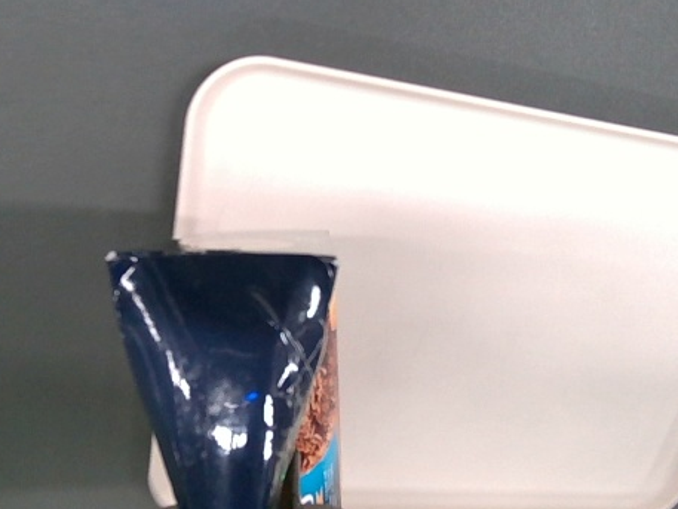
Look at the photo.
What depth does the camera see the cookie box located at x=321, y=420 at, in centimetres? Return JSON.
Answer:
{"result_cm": 17.4}
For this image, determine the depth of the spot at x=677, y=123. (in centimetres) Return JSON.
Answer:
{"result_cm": 30.1}
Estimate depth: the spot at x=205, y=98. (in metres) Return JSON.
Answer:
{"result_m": 0.245}
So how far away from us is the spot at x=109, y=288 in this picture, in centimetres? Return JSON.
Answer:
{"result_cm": 26.1}
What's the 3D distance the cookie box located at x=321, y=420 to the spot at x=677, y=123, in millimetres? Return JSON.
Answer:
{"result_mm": 242}
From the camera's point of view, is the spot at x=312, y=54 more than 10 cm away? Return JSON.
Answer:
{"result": true}
